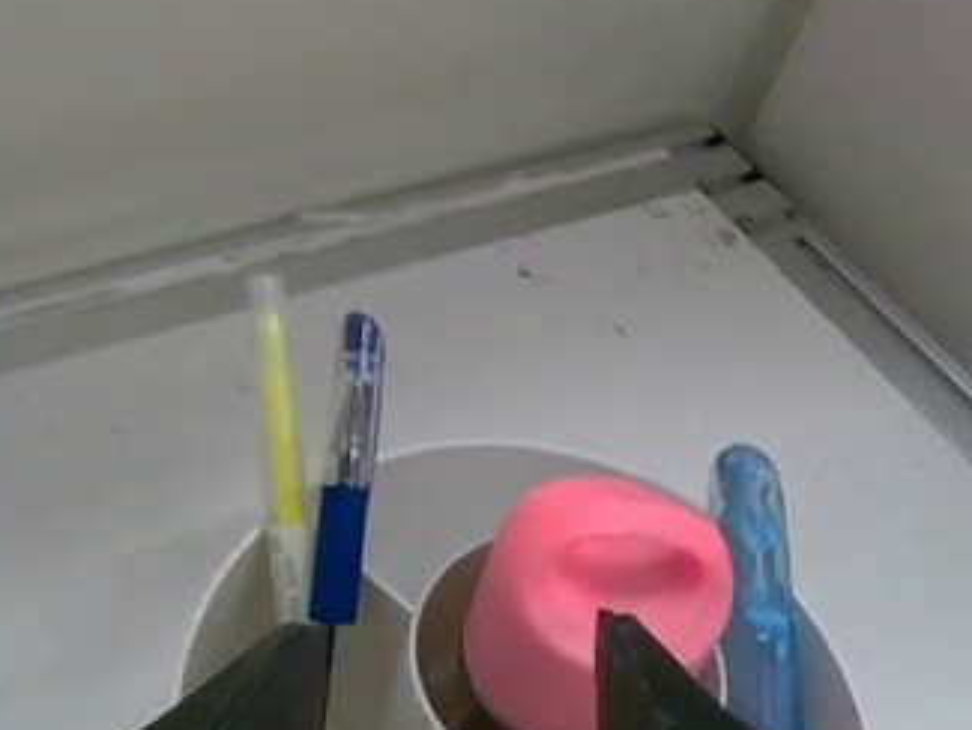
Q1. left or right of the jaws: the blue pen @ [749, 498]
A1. right

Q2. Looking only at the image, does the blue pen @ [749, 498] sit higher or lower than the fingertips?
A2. higher

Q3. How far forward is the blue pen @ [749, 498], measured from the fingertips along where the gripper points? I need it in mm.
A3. 87

